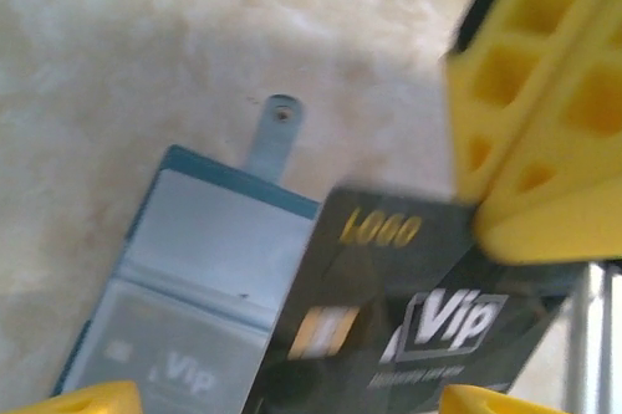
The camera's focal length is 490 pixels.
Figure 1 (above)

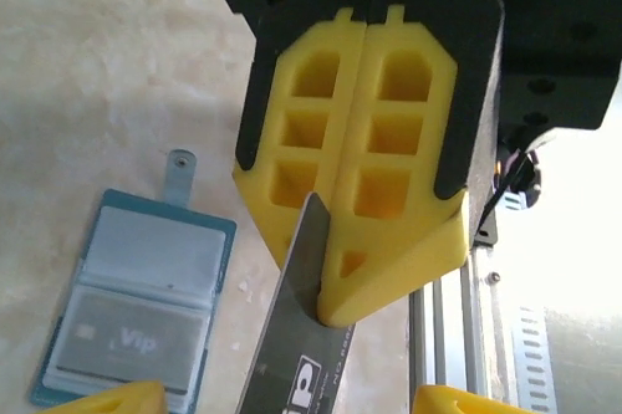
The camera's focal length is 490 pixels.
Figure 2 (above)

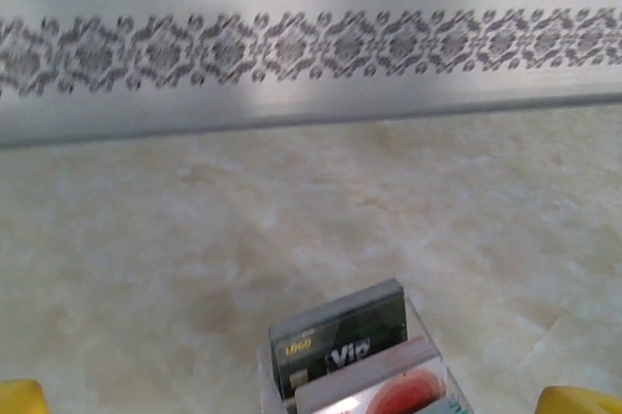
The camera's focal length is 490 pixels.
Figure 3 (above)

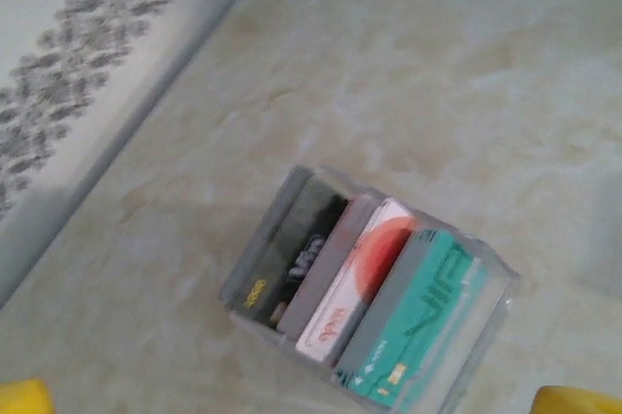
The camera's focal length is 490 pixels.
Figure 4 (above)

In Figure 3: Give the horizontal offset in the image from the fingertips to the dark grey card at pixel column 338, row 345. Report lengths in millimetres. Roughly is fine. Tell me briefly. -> 28 mm right to line up with the dark grey card at pixel column 338, row 345.
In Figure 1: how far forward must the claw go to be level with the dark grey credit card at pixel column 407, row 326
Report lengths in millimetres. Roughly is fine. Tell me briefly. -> 8 mm ahead.
